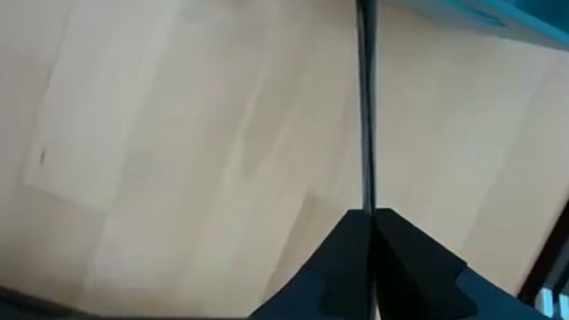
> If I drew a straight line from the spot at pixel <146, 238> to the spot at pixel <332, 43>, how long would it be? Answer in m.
Approximately 0.148 m.
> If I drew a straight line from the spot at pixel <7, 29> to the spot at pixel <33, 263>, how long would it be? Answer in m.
Approximately 0.124 m.
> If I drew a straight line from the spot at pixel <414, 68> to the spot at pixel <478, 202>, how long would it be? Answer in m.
Approximately 0.089 m.
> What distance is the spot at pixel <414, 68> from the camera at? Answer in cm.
About 23.7 cm from the camera.
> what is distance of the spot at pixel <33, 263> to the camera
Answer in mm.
Close to 259 mm.
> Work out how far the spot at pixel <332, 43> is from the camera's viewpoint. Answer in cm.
It's about 23.3 cm away.
